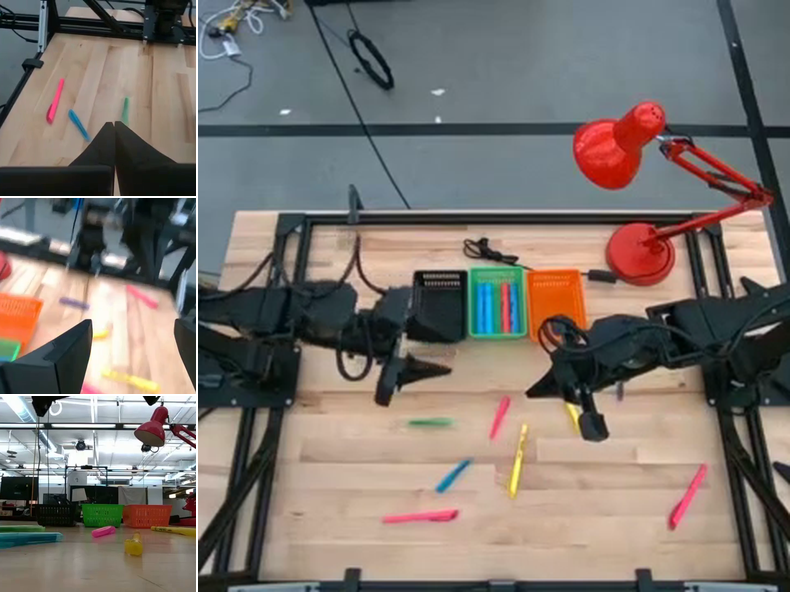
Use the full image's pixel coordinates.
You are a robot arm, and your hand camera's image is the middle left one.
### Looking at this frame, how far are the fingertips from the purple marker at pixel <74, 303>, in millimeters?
427 mm.

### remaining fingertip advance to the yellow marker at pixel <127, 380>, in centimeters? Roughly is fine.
20 cm.

